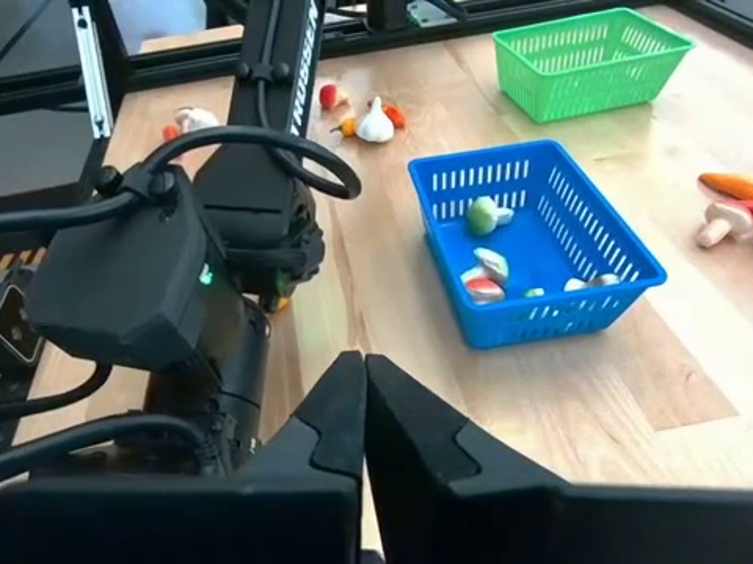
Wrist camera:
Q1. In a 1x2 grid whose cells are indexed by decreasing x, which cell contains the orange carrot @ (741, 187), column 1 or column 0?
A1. column 0

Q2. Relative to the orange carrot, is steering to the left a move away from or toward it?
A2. away from

